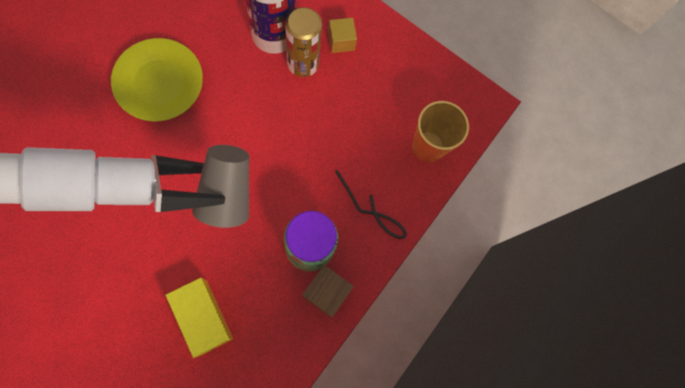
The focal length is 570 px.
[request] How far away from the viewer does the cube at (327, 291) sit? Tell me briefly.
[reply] That's 817 mm.
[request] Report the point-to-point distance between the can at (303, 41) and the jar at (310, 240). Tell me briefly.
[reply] Just about 292 mm.
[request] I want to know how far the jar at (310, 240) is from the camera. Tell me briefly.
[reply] Somewhere near 770 mm.
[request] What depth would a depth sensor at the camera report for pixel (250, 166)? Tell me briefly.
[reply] Somewhere near 907 mm.
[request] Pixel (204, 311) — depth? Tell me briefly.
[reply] Around 799 mm.
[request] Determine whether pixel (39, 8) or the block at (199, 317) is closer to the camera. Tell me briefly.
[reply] It looks like the block at (199, 317) is nearer.
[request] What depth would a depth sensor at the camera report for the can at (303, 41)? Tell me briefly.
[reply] It's roughly 829 mm from the lens.
